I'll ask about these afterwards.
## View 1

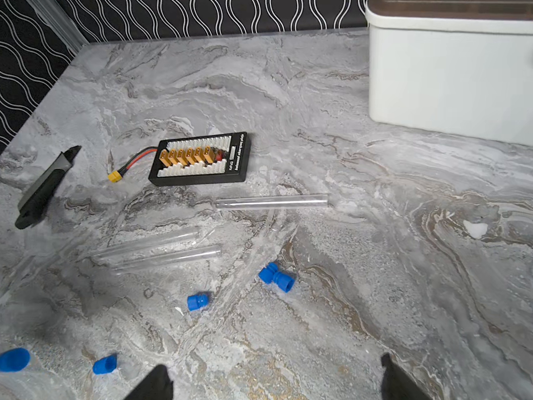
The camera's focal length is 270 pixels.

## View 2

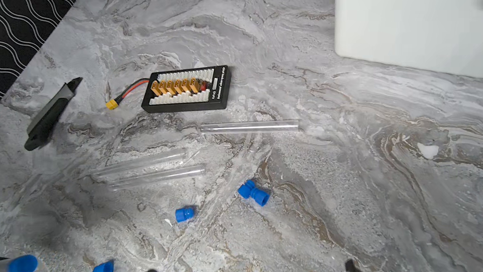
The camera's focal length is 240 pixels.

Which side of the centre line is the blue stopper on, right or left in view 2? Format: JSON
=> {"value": "left"}
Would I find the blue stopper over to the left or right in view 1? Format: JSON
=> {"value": "left"}
